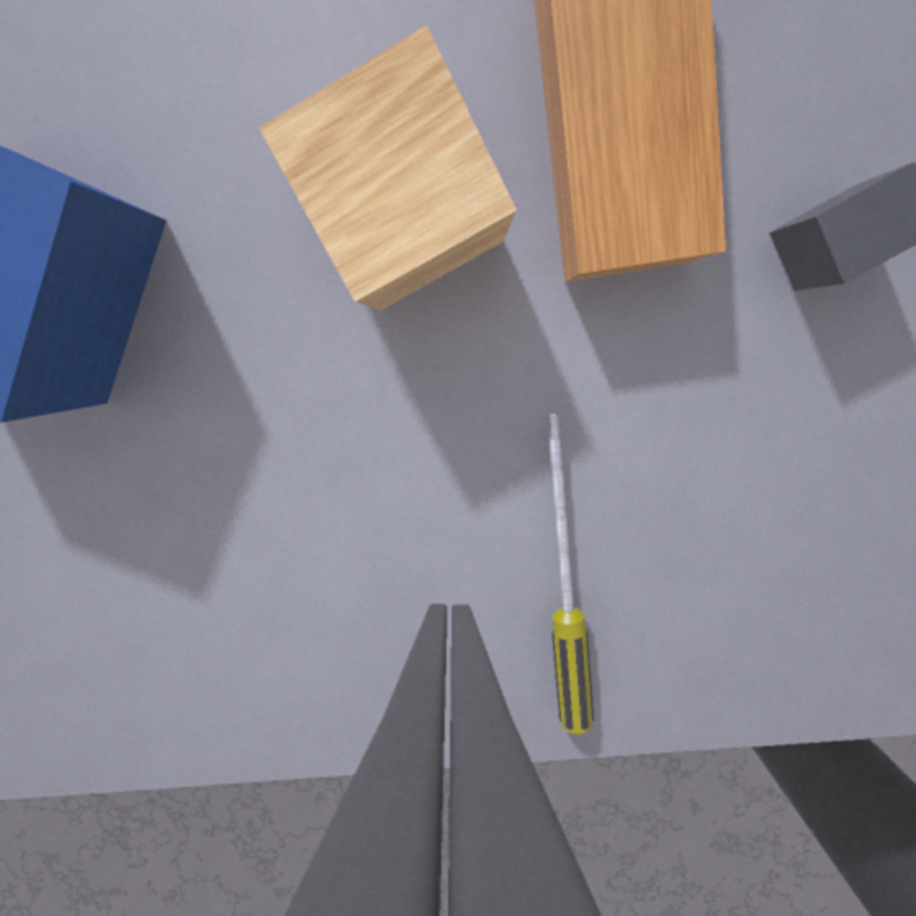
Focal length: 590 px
what move, relative to the hand itself, reaches the block at (66,287)
left 12 centimetres, up 9 centimetres, forward 6 centimetres
How much should the claw move across and up or down to aim at the cube at (393,172)?
left 2 centimetres, up 12 centimetres
How far off is the block at (632,133) from the hand's fingertips?
16 centimetres
Relative move from jaws to point (496,94)?
right 2 centimetres, up 16 centimetres, forward 9 centimetres
